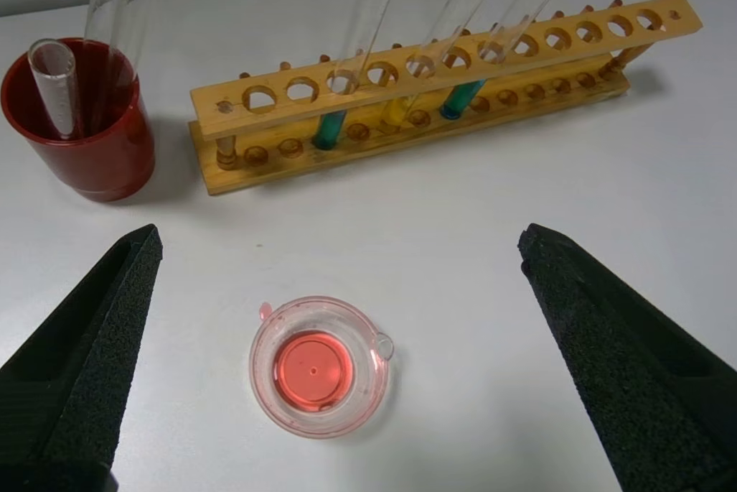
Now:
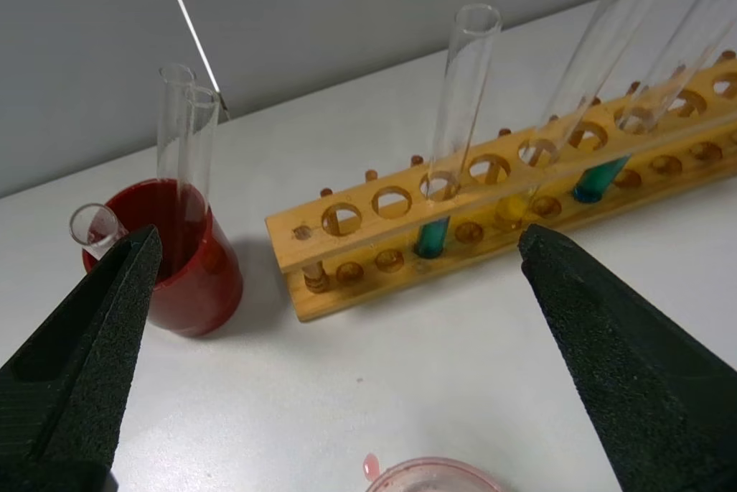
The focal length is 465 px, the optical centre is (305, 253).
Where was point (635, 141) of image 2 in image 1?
[489, 69]
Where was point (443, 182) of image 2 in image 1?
[345, 80]
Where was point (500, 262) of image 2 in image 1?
[380, 159]
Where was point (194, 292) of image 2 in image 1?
[116, 153]
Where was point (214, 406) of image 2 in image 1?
hidden
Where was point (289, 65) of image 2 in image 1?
out of view
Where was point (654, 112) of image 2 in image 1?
[504, 48]
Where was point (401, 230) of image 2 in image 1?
[308, 115]
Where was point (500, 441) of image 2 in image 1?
[365, 293]
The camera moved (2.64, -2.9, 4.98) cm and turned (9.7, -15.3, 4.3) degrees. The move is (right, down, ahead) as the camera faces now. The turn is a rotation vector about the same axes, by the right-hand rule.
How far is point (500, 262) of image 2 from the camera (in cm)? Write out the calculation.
Same point in image 1: (380, 159)
Lens distortion: small
Without the rotation = (380, 159) rotated by (-9.7, 15.3, -4.3) degrees = (508, 225)
Disparity in y = 225 - 262 = -37 px
Pixels from centre = 225 - 253 = -28 px
Depth = (focal length * move down - pixels from centre * move ahead) / disparity = (465 * (-2.9) - (-28) * 4.98) / (-37) = (-1348.5 - (-139.44)) / (-37) = -1209.06 / (-37) = 32.7 cm
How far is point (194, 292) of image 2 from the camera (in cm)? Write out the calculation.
Same point in image 1: (116, 153)
Lens distortion: small
Without the rotation = (116, 153) rotated by (-9.7, 15.3, -4.3) degrees = (248, 246)
Disparity in x = 248 - 194 = 54 px
Pixels from centre = 248 - 305 = -57 px
Depth = (focal length * move right - pixels from centre * move ahead) / disparity = (465 * 2.64 - (-57) * 4.98) / 54 = (1227.6 - (-283.86)) / 54 = 1511.46 / 54 = 28.0 cm
